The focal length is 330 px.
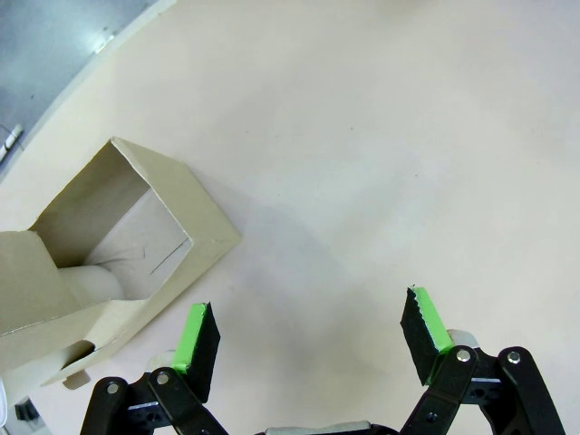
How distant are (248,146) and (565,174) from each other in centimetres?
27.3

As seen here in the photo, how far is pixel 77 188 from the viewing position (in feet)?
0.602

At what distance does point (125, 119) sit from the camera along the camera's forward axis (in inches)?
10.70

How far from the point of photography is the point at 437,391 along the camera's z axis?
0.247 ft

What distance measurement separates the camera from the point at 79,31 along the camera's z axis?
1.355 metres

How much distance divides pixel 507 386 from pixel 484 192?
0.182 metres

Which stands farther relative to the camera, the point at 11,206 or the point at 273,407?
the point at 11,206

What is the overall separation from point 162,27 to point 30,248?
0.794 ft

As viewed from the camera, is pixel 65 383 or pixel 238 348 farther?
pixel 65 383

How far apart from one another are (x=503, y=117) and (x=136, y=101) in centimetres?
32.4

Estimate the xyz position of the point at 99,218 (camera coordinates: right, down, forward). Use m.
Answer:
(-0.157, -0.003, 0.239)

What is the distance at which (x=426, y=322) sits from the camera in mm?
108

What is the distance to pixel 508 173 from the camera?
218 millimetres

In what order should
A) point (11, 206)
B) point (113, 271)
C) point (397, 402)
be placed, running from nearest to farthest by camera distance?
1. point (397, 402)
2. point (113, 271)
3. point (11, 206)

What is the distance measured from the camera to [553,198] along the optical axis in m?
0.211

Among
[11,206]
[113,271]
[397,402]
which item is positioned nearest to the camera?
[397,402]

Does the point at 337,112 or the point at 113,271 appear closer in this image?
the point at 337,112

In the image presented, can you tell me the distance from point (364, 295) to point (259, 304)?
0.260 ft

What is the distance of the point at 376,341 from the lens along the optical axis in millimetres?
230

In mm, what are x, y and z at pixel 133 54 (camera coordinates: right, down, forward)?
(-158, -169, 276)

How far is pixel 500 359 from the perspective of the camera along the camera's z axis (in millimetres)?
83

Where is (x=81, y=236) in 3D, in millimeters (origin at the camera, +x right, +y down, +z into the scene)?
(-175, 12, 237)

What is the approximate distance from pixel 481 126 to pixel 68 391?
1.585ft
